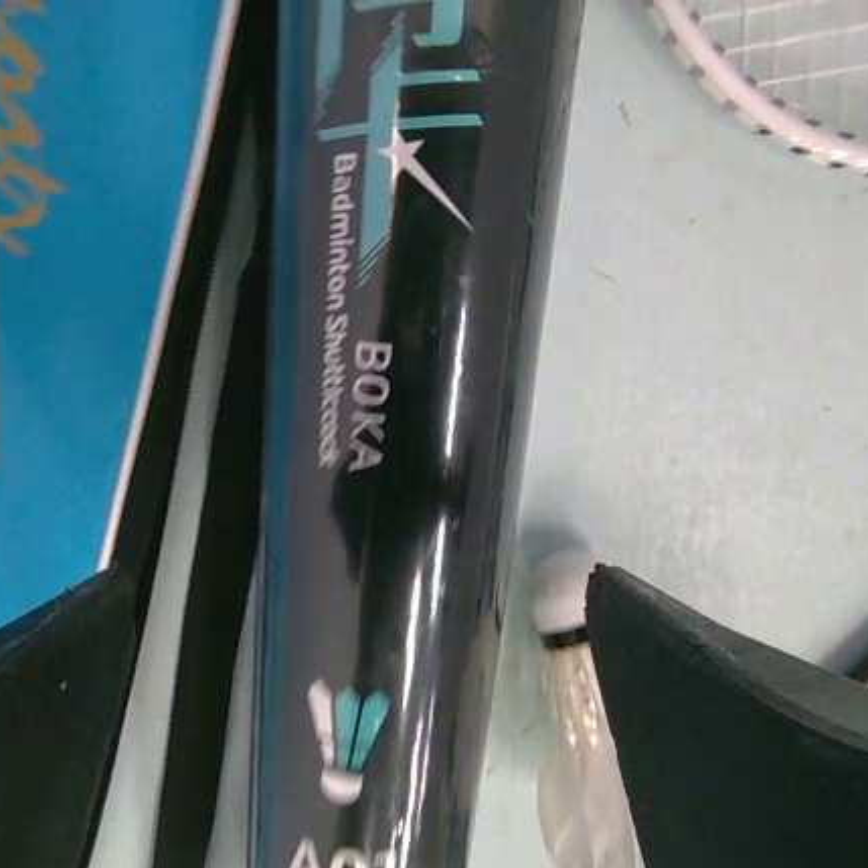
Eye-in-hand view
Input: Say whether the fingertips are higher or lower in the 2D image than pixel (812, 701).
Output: In the 2D image, the fingertips appear higher than pixel (812, 701).
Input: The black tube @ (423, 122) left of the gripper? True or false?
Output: False
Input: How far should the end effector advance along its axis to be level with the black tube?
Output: 0.065 metres from the fingertips.
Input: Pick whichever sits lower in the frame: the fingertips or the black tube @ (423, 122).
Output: In the frame, the fingertips appear lower than the black tube @ (423, 122).
